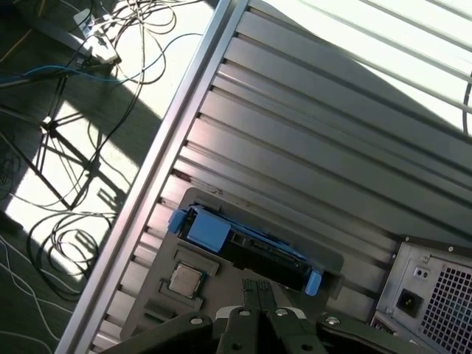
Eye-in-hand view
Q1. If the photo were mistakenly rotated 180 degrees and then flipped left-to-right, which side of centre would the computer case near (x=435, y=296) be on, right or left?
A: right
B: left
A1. A

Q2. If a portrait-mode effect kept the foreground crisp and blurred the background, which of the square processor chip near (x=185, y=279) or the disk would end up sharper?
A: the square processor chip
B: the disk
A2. B

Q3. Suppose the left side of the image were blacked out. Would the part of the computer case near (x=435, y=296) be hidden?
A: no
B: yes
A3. A

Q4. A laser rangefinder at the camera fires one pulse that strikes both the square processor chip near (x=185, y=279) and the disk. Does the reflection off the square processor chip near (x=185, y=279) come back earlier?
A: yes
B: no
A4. B

